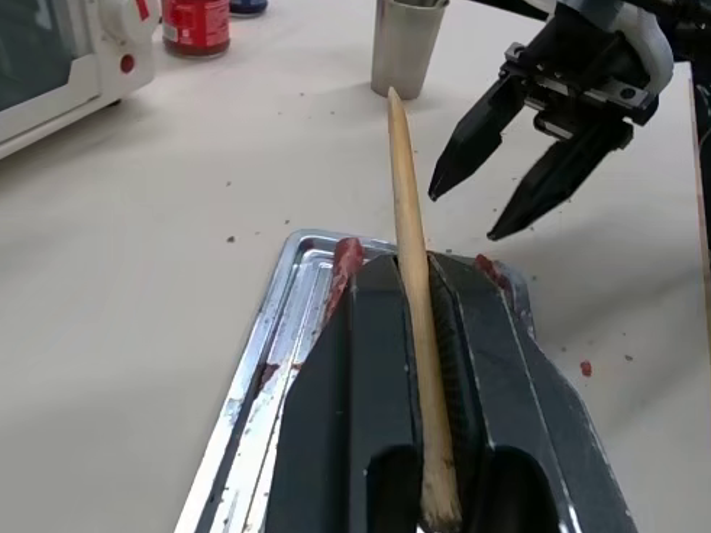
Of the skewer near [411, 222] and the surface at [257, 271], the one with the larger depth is the surface at [257, 271].
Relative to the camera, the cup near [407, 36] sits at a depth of 467 millimeters.
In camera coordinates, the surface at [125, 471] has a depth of 232 millimeters.
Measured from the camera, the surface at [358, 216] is 378 millimeters away.
